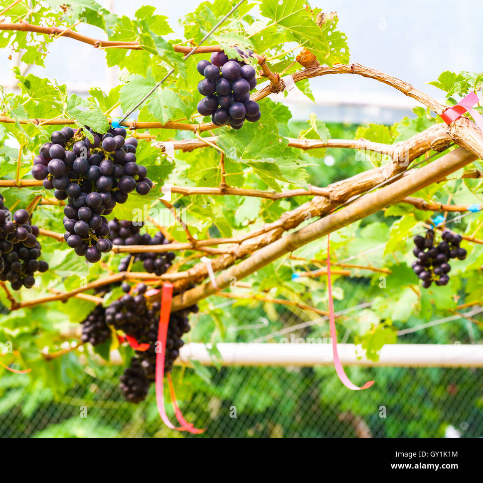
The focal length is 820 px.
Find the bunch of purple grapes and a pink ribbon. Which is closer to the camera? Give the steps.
Bunch of purple grapes: at (89, 183), depth ~ 105.9 cm
Pink ribbon: at (334, 333), depth ~ 136.1 cm
Comparison: 105.9 < 136.1
Closer: bunch of purple grapes
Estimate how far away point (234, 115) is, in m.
1.015
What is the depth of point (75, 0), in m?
0.957
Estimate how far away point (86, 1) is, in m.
0.964
